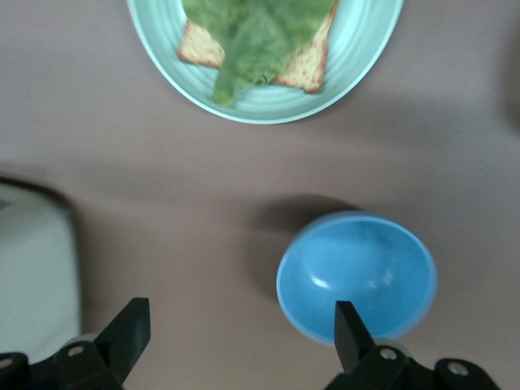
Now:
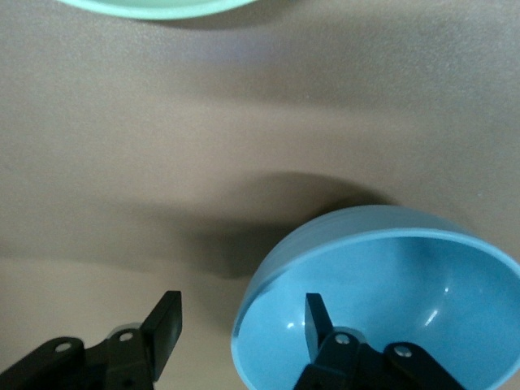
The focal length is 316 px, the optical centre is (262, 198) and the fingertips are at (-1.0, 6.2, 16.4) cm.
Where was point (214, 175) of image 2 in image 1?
[270, 194]
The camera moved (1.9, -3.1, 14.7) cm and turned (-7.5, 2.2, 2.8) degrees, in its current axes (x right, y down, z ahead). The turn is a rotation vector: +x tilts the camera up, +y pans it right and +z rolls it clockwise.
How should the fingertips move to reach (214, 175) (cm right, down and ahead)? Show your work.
Same point in image 1: (270, 194)
Lens distortion: small
Without the rotation = (270, 194) rotated by (7.5, -2.2, -2.8) degrees = (257, 152)
Disparity in x = 257 − 214 = 43 px
Pixels from centre = 257 − 262 = -5 px
Depth = (focal length × move right − pixels from centre × move ahead) ÷ disparity = (316 × 1.9 − (-5) × 14.7) ÷ 43 = (600.4 − (-73.5)) ÷ 43 = 673.9 ÷ 43 = 15.7 cm
Right of the camera = (x − centre x) × depth ÷ focal length = (214 − 262) × 15.7 ÷ 316 = -2.4 cm
Down from the camera = (y − centre y) × depth ÷ focal length = (175 − 198) × 15.7 ÷ 316 = -1.1 cm
From the fingertips = (right, down, depth) − fingertips = (-2.4, -1.1, 15.7) − (-1.0, 6.2, 16.4) = (-1.4, -7.3, -0.7) cm
Would the fingertips close on that exact spot? no
